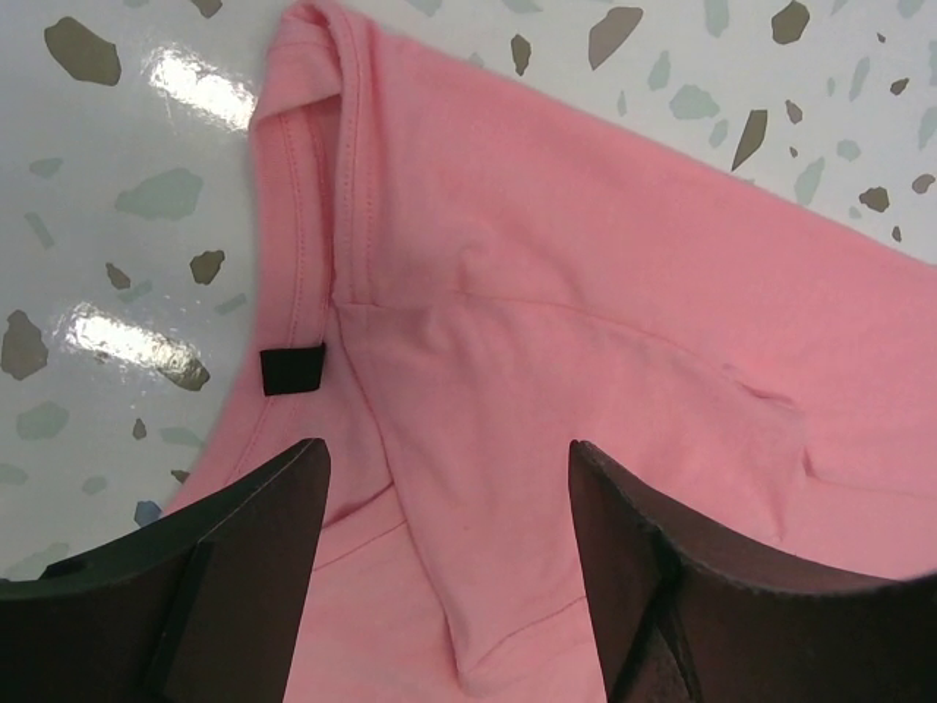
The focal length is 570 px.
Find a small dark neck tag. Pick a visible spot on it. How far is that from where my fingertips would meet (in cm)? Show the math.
Where the fingertips would meet: pixel (446, 450), depth ≈ 14.8 cm
Small dark neck tag: pixel (290, 372), depth ≈ 19.3 cm
Forward = object depth - fingertip depth = 19.3 - 14.8 = 4.5 cm
Right of the fingertips ≈ -5.5 cm
Down from the fingertips ≈ -1.9 cm
Distance = √(forward² + right² + down²) = √(4.5² + (-5.5)² + (-1.9)²) = 7.4 cm
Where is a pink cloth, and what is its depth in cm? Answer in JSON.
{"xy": [524, 279], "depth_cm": 21.3}
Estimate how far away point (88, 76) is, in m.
0.16
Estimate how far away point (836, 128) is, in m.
0.24
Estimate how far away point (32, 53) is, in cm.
15.4
